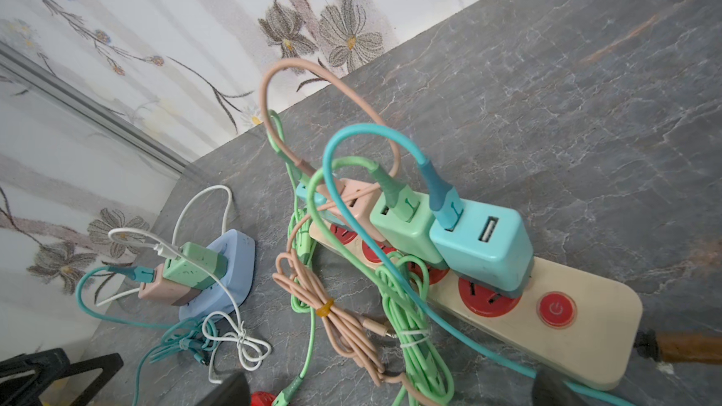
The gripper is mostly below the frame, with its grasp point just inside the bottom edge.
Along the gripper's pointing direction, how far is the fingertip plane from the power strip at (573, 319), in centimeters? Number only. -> 4.3
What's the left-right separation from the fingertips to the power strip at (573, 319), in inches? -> right 3.6
